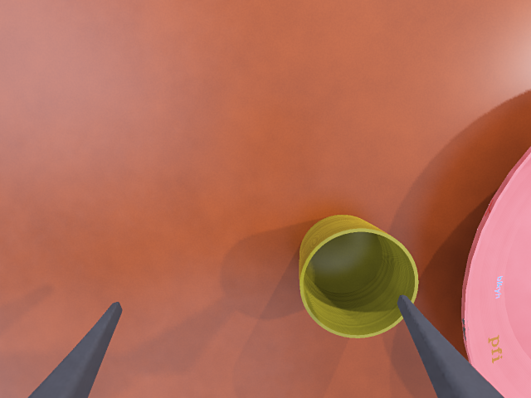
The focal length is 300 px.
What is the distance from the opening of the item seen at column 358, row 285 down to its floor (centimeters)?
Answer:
3.7
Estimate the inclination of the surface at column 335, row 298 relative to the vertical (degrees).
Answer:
5
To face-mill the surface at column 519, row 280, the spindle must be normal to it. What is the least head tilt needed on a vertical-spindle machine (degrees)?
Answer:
0
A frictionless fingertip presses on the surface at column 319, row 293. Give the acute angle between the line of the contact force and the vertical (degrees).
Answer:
85
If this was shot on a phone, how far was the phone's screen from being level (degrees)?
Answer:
10
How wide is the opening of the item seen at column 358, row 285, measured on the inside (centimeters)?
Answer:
5.1
